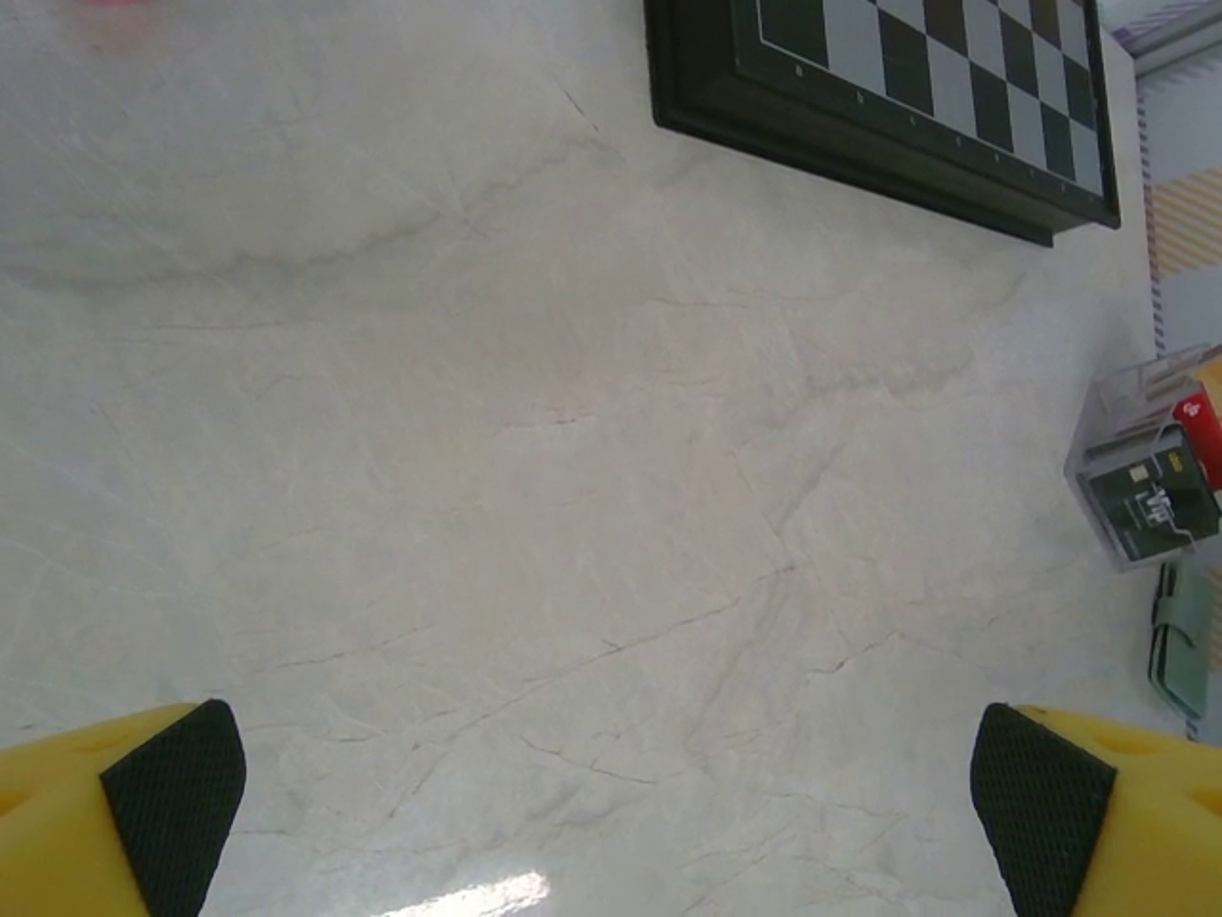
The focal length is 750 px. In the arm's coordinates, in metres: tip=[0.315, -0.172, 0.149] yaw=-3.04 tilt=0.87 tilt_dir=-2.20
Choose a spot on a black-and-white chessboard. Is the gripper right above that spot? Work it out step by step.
Black-and-white chessboard: at (898, 96)
Where the gripper would land: (290, 659)
Offset right in the picture ≈ 0.228 m
Offset up in the picture ≈ 0.227 m
Picture right, in the arm's axes = (cos(yaw), sin(yaw)) = (cos(-3.04), sin(-3.04)) = (-0.995, -0.101)
Picture up, in the arm's axes = (-sin(yaw), cos(yaw)) = (0.101, -0.995)
Move = offset right × picture right + offset up × picture up = 0.228 × (-0.995, -0.101) + 0.227 × (0.101, -0.995) = (-0.204, -0.249) m
Target = tip + move = (0.315, -0.172) + (-0.204, -0.249) = (0.111, -0.421) m
Distance to move = √((-0.204)² + (-0.249)²) = 0.322 m
Lined up (within 0.02 m)? 0.322 ≥ 0.02, so no
